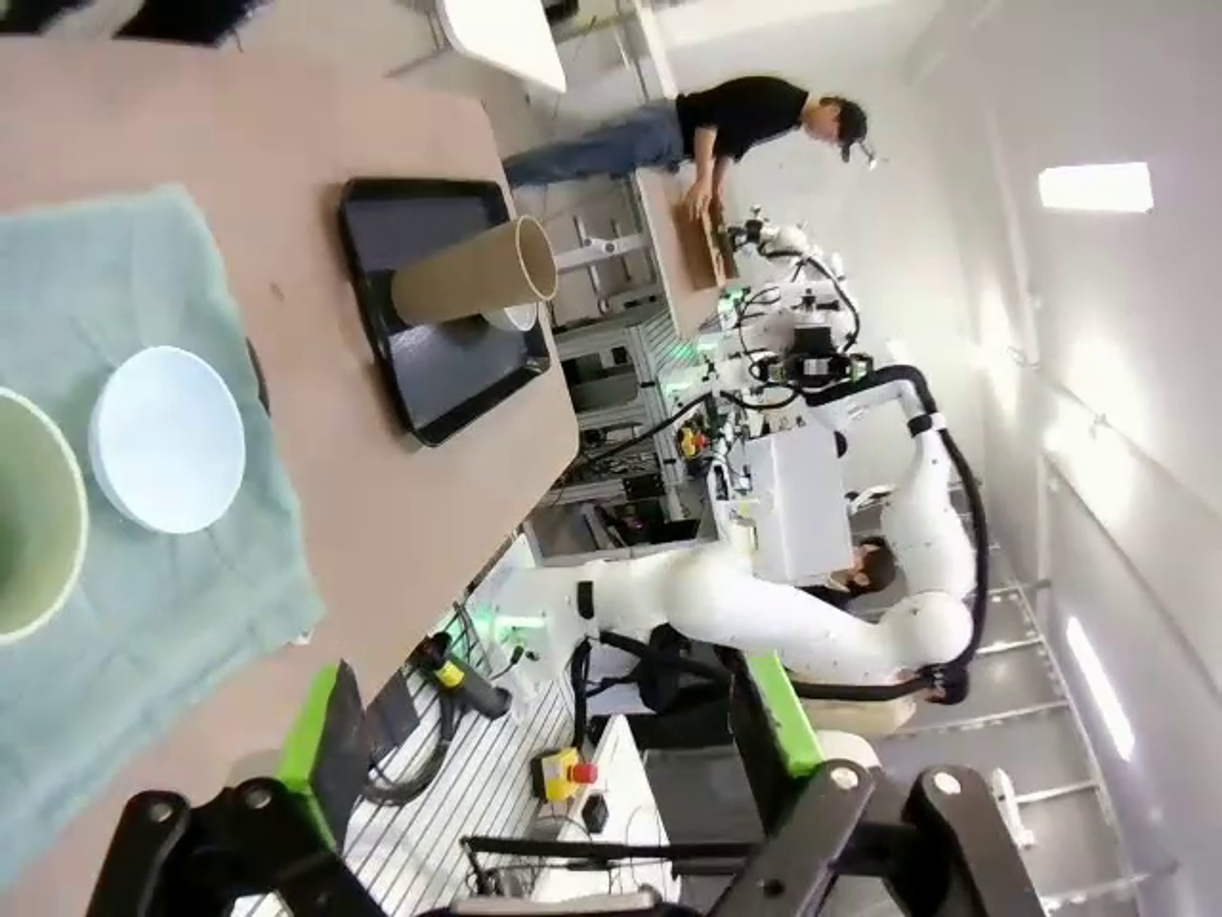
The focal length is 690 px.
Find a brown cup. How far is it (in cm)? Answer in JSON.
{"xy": [503, 266], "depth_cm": 62.9}
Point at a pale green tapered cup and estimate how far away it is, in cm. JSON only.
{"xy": [44, 507], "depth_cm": 20.6}
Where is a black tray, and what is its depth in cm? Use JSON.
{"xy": [451, 371], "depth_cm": 79.1}
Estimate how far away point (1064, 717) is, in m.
3.017
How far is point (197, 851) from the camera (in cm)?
8.2
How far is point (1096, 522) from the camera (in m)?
2.860
